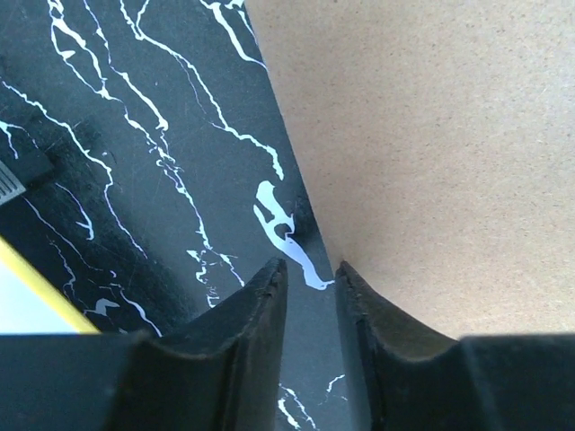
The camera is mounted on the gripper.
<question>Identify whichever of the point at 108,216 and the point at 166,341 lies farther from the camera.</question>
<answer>point at 108,216</answer>
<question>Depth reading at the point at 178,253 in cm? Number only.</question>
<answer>16.8</answer>
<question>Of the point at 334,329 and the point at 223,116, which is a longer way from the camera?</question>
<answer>point at 334,329</answer>
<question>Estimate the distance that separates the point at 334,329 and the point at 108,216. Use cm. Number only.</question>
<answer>10.7</answer>
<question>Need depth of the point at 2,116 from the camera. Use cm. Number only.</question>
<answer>15.2</answer>
